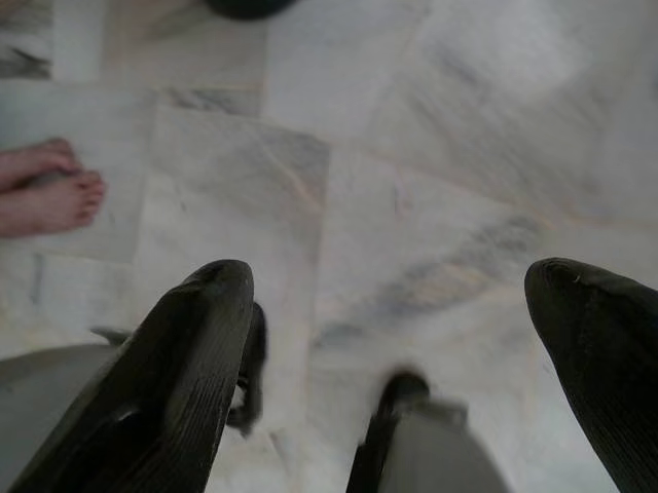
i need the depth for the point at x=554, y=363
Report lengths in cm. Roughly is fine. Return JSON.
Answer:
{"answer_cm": 9}
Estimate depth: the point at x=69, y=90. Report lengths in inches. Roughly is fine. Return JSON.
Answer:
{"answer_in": 33}
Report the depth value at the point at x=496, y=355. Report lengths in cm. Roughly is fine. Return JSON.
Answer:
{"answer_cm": 60}
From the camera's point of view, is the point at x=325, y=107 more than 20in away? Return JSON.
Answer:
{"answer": true}
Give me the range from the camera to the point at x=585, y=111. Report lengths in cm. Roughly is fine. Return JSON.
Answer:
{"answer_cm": 60}
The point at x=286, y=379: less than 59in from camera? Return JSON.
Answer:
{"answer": true}
